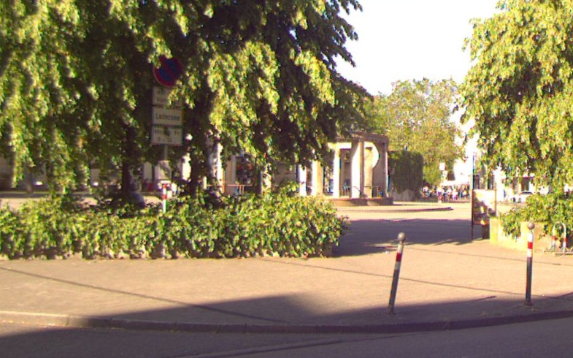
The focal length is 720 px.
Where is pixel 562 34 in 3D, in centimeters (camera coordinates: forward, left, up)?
(1506, -607, 308)

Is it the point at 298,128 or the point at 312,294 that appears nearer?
the point at 312,294

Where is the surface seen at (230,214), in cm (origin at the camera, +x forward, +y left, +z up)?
(1447, 103, -66)

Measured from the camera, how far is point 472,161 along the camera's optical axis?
1707 cm

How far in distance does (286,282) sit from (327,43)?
622cm

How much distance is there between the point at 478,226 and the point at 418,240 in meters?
2.93

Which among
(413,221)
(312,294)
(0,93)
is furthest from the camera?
(413,221)

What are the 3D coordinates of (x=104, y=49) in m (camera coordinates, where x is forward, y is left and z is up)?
(13.19, 3.01, 2.13)

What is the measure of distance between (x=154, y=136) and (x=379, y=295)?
6.10 m

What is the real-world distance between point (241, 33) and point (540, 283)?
7.29m

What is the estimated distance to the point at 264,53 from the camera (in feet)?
44.4

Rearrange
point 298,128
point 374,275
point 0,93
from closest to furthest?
point 374,275, point 0,93, point 298,128

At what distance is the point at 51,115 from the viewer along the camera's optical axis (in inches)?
534

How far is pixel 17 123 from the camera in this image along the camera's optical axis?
506 inches

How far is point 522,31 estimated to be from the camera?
15.5 m

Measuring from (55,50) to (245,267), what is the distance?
15.3 feet

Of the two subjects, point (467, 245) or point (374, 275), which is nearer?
point (374, 275)

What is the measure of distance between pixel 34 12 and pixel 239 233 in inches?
199

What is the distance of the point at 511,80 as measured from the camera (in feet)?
53.1

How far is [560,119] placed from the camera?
14.5 metres

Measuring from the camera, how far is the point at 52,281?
1094 cm

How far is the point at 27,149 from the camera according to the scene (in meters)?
13.9
